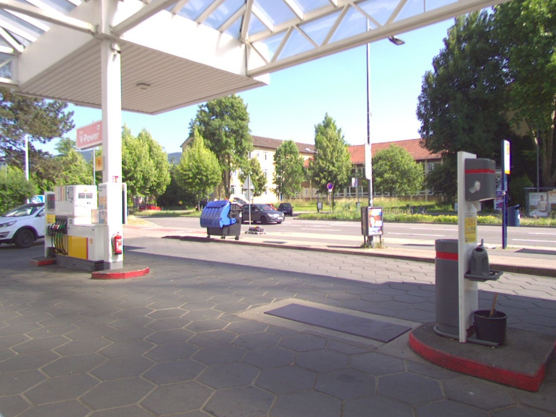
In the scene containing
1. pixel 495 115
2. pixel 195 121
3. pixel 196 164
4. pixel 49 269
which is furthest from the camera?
pixel 195 121

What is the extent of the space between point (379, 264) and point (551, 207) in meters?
32.7

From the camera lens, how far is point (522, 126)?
4210cm

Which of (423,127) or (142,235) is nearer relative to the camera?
(142,235)

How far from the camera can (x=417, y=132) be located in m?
41.3

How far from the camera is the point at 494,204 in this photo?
4270 centimetres

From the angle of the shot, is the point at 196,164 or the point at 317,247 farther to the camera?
the point at 196,164

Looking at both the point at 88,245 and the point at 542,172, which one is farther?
the point at 542,172

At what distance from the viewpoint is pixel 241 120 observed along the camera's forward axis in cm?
7327

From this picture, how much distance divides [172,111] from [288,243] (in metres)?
6.60

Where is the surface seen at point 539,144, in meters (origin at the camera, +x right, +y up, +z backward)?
(27.46, 6.56, -41.18)

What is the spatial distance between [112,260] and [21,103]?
79.1 feet

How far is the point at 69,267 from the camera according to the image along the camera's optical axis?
394 inches

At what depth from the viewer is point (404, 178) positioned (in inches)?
2253

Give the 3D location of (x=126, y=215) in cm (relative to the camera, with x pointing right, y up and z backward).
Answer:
(-329, -14, -895)

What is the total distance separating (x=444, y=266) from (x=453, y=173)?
4044 centimetres

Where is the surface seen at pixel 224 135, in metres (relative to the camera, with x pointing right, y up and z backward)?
(-9.05, 12.11, -68.85)

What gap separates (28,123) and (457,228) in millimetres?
28203

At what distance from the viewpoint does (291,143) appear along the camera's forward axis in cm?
7483

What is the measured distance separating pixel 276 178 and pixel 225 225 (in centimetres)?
5910

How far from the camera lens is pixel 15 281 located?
8.57 meters

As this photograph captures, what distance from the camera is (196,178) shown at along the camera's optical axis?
42440 mm

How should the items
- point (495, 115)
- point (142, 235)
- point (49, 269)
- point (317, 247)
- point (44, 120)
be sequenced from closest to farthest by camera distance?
point (49, 269) → point (317, 247) → point (142, 235) → point (44, 120) → point (495, 115)
